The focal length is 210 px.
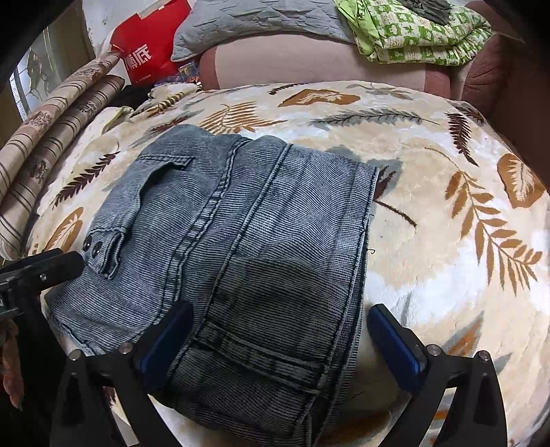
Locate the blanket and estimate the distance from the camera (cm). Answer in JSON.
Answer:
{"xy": [447, 223], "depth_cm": 13.0}

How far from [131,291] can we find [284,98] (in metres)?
0.403

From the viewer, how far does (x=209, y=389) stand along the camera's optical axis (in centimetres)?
7.7

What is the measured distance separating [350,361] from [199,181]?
145mm

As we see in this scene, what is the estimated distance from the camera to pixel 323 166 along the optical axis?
0.439 ft

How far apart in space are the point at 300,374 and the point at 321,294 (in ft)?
0.131

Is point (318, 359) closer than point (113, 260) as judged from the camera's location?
Yes

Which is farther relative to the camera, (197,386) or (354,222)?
(354,222)

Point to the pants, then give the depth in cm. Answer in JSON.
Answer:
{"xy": [240, 240], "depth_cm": 11.4}

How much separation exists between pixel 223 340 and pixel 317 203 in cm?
9.2

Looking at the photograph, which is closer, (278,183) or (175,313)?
(175,313)

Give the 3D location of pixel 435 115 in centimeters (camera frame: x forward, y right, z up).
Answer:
(26.8, 30.4, 24.7)

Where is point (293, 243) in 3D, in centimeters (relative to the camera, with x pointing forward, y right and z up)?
(11.1, 0.8, -0.1)

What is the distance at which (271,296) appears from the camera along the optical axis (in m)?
0.099

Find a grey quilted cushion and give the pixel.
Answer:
[248,21]

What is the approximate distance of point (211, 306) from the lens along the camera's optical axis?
10.0cm

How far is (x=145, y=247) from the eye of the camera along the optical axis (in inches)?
4.51

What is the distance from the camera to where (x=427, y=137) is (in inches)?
8.53

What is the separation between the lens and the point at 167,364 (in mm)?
69

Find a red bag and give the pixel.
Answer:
[151, 48]

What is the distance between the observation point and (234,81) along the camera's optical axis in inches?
20.09
